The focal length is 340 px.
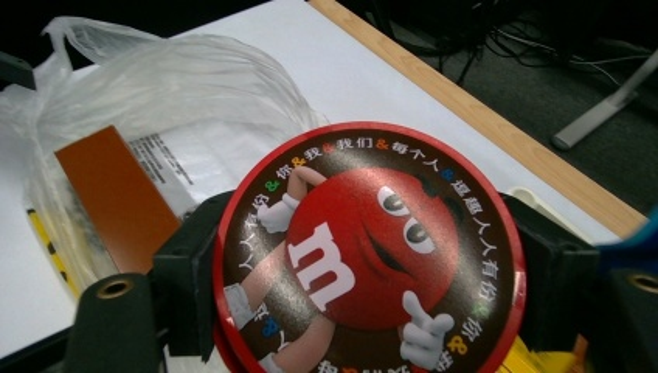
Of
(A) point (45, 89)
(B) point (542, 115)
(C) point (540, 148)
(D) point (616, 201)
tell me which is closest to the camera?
(A) point (45, 89)

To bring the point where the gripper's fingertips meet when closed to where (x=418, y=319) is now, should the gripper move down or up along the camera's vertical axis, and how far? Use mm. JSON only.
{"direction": "down", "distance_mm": 20}

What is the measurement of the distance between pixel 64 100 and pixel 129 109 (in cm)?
5.0

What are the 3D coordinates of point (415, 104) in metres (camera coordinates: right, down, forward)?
(0.101, -0.095, 0.393)

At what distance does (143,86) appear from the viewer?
1.019 ft

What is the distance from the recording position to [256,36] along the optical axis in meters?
0.458

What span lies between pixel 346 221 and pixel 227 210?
0.091ft

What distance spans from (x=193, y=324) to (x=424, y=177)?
0.059m

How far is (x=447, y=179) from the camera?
7.9 cm

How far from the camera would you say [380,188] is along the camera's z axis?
0.261 feet

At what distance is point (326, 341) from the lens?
2.67 inches

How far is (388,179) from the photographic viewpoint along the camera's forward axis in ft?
0.264

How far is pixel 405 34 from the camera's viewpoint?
5.254ft

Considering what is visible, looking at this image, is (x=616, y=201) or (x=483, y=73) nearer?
(x=616, y=201)

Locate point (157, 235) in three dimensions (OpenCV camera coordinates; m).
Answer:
(-0.118, 0.034, 0.233)

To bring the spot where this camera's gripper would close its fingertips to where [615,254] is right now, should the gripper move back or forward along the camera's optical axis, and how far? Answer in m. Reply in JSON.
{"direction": "forward", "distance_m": 0.038}

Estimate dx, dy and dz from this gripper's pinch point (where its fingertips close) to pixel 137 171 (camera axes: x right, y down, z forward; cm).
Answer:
(-15.8, -1.8, 15.1)

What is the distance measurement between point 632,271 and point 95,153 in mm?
327

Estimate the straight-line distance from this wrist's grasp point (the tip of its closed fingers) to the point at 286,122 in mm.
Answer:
238

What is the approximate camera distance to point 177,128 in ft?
1.167

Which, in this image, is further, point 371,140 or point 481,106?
point 481,106

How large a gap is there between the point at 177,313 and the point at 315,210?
0.035 meters

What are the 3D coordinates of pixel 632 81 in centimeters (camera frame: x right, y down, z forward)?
(113.6, -39.2, 125.3)

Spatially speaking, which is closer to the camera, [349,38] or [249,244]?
[249,244]

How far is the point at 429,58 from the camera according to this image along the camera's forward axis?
1.543 meters

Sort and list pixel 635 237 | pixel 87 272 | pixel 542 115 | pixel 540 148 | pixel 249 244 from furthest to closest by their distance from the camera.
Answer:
pixel 542 115 > pixel 540 148 > pixel 87 272 > pixel 635 237 > pixel 249 244

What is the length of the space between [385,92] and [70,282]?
1.156 feet
